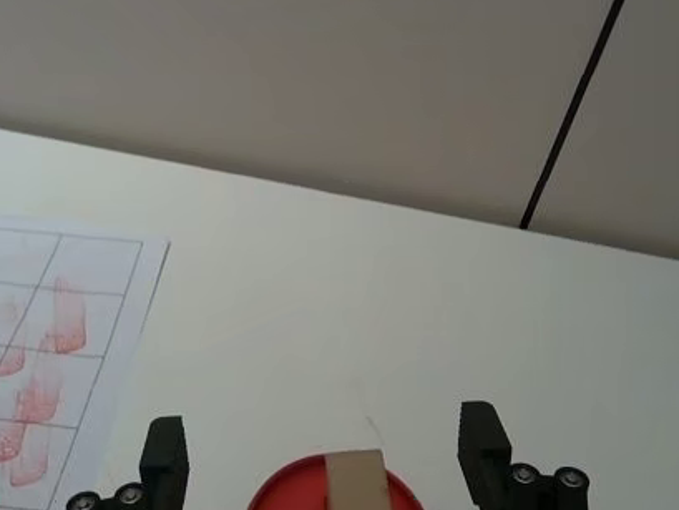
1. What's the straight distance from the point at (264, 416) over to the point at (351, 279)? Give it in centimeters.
I'd say 8.7 cm.
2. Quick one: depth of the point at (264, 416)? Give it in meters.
0.267 m from the camera.
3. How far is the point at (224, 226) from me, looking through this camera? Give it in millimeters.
The depth is 335 mm.
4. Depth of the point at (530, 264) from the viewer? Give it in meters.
The camera is 0.350 m from the point at (530, 264).
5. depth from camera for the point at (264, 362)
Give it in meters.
It's roughly 0.284 m from the lens.
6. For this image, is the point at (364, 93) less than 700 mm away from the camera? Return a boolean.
true
